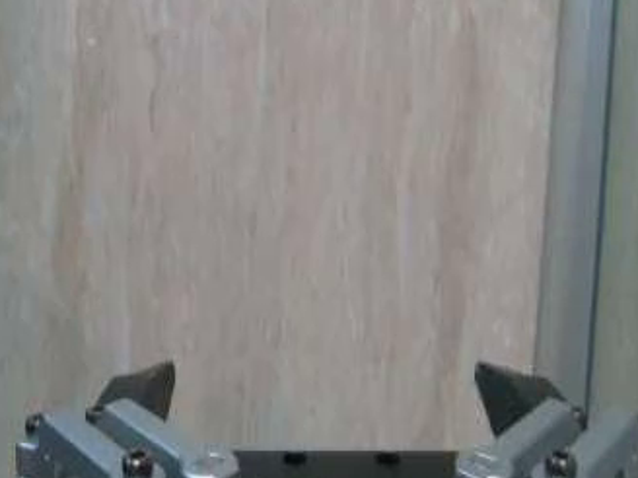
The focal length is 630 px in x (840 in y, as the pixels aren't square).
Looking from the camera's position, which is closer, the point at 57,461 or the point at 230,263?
the point at 57,461

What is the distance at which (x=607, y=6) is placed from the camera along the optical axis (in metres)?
0.551

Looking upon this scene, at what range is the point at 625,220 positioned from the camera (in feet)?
1.901

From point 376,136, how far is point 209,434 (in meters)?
0.244

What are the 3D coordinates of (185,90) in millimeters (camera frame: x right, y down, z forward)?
(-114, -96, 531)

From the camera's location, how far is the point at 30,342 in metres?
0.527

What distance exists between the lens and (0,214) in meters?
0.515

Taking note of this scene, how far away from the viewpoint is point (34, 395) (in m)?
0.531

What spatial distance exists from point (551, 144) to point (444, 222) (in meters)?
0.115

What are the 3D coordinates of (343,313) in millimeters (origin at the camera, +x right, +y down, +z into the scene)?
(21, 48, 568)

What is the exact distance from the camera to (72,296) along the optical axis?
0.529m

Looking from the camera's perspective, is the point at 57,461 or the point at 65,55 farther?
the point at 65,55

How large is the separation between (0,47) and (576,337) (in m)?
0.528

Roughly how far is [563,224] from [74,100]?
43.6 centimetres

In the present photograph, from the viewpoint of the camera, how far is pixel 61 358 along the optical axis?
0.532m

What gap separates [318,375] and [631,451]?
42.5 centimetres

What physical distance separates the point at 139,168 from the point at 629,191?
1.427ft

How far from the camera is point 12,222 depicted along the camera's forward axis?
0.517 metres

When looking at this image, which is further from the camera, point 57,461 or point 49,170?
point 49,170

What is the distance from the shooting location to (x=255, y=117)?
0.542m

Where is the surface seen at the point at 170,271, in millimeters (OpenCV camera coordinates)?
(-128, 19, 541)
